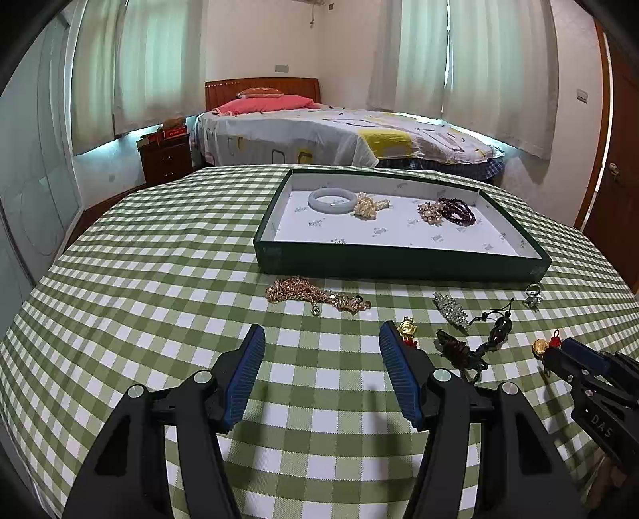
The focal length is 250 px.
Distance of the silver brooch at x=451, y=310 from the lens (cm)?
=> Close to 18.2 cm.
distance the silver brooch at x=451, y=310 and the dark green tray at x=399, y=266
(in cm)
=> I'd say 6.0 cm.
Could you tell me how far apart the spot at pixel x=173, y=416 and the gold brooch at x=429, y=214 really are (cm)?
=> About 34.3 cm, straight-line.
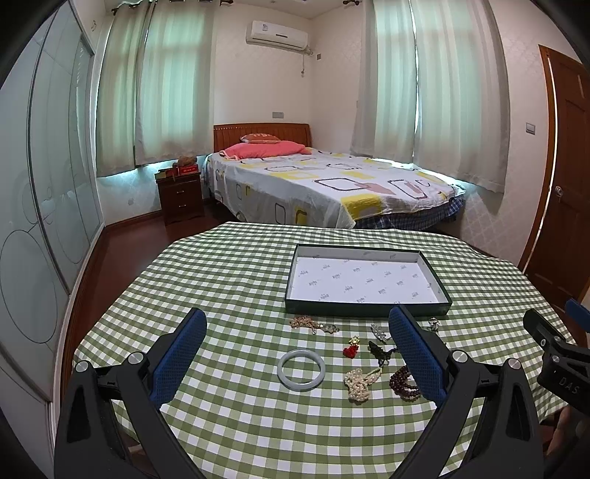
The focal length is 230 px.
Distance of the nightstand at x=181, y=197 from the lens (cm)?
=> Close to 200.8 cm.
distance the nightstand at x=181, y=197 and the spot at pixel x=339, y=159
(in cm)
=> I'd say 158.7 cm.
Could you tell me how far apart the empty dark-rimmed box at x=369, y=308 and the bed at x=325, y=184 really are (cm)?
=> About 73.9 cm, straight-line.
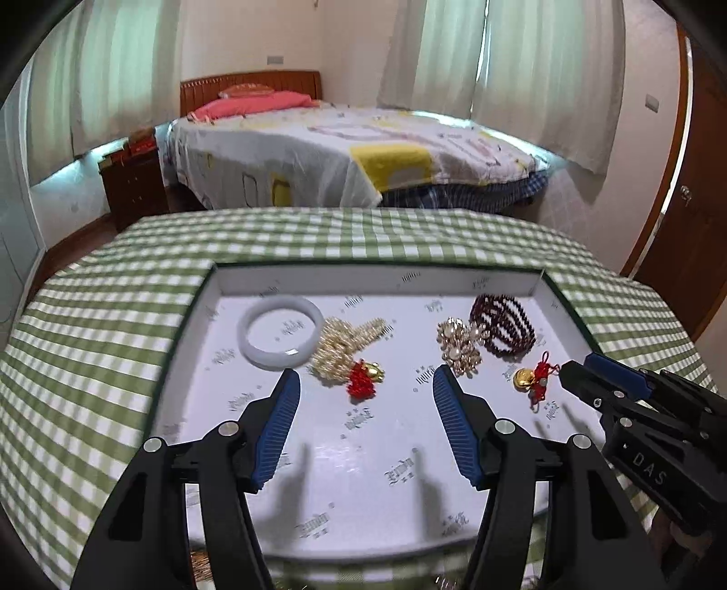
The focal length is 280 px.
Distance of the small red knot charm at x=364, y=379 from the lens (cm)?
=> Close to 17.5 cm.
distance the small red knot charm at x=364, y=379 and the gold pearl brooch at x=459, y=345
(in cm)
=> I'd say 8.0 cm.
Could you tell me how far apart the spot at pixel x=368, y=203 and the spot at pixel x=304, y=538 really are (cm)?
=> About 45.6 cm, straight-line.
